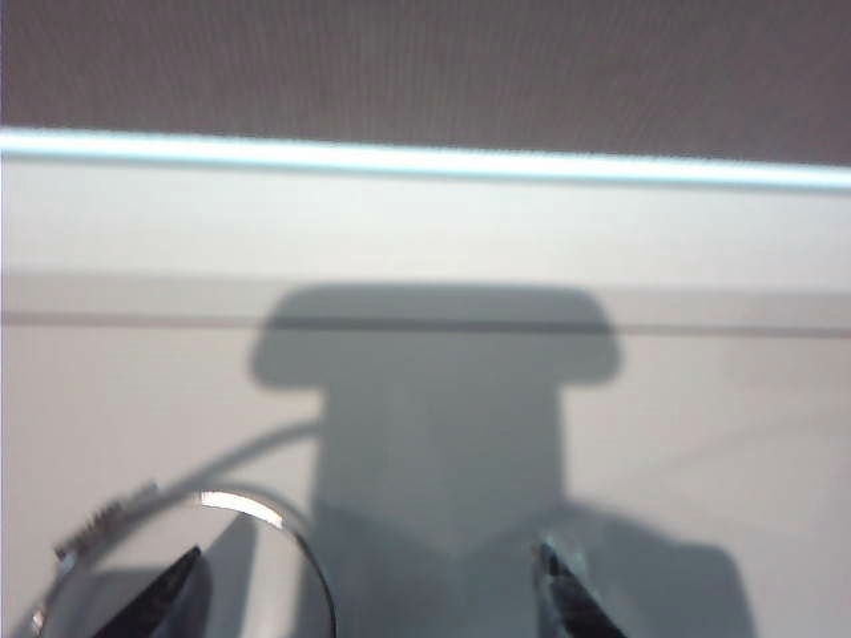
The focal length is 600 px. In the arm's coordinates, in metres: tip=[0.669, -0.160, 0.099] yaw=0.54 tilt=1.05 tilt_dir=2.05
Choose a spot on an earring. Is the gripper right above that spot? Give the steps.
Earring: at (245, 501)
Spot straight below the gripper: (373, 577)
Error right in the image ≈ -0.030 m
Error up in the image ≈ 0.014 m
Image right, in the arm's axes = (cos(yaw), sin(yaw)) = (cos(0.54), sin(0.54)) = (0.858, 0.514)
Image up, in the arm's axes = (-sin(yaw), cos(yaw)) = (-0.514, 0.858)
Move = error right × image right + error up × image up = -0.030 × (0.858, 0.514) + 0.014 × (-0.514, 0.858) = (-0.033, -0.003) m
Goal = tip + move = (0.669, -0.160) + (-0.033, -0.003) = (0.636, -0.163) m
Length of the move = √((-0.033)² + (-0.003)²) = 0.033 m
Lined up (within 0.02 m)? 0.033 ≥ 0.02, so no
